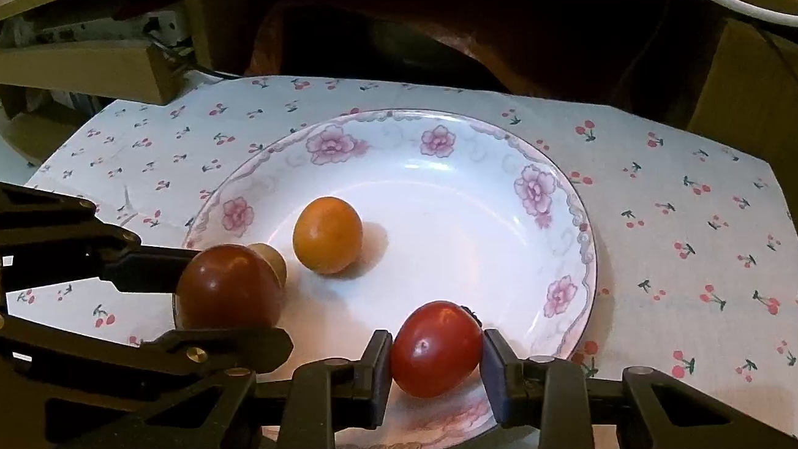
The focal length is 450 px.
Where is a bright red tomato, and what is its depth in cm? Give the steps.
Pixel: (435, 348)
Edge pixels: (398, 386), (472, 313)
Apparent span = √((472 - 398)² + (386 - 313)²) = 104 px
Actual span ≈ 3.4 cm
Depth = focal length × actual span / apparent span = 450 × 3.4 / 104 = 14.7 cm
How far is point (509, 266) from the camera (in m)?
0.206
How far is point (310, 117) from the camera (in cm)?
30.5
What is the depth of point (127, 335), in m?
0.191
